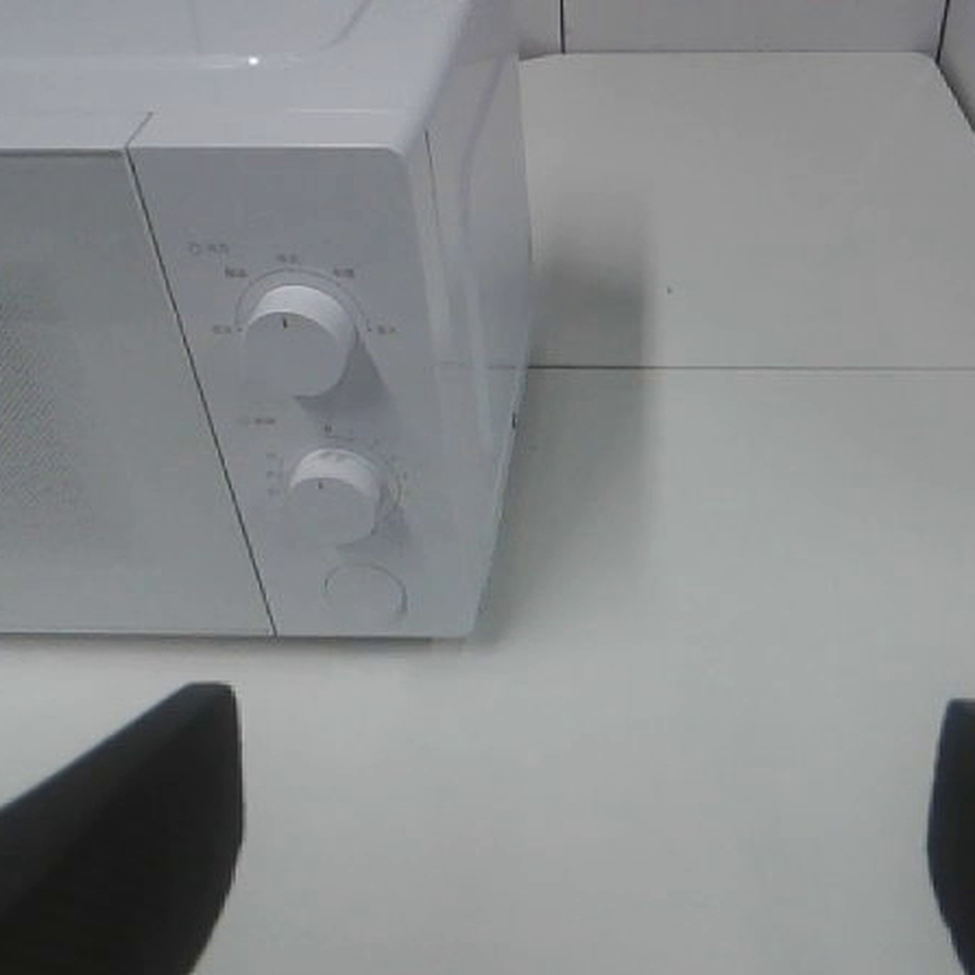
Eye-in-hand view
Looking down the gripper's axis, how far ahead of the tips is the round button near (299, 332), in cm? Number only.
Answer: 28.0
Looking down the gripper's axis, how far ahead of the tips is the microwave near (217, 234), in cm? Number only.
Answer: 28.7
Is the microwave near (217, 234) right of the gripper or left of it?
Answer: left
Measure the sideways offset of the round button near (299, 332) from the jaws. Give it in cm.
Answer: left by 10.2
